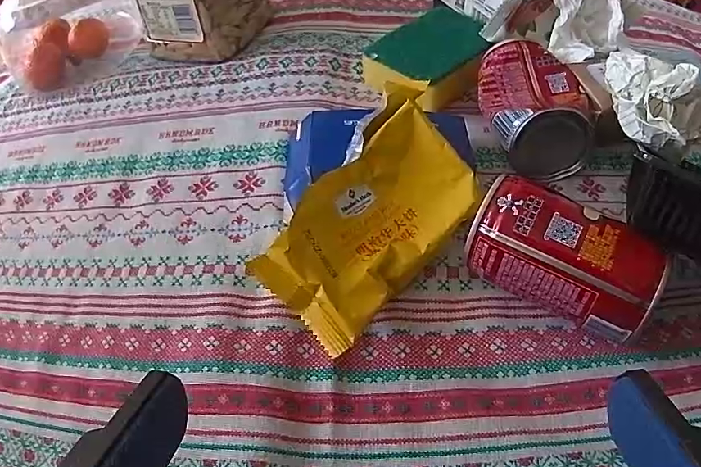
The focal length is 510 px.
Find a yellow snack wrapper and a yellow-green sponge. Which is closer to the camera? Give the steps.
Yellow snack wrapper: at (368, 219), depth ≈ 24.2 cm
Yellow-green sponge: at (430, 52), depth ≈ 31.4 cm
Comparison: 24.2 < 31.4
Answer: yellow snack wrapper
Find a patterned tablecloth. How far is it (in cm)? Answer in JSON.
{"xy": [106, 252], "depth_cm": 24.7}
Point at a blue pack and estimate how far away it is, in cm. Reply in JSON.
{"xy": [336, 146], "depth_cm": 26.5}
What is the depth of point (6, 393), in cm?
19.1
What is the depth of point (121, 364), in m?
0.21
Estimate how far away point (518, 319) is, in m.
0.23
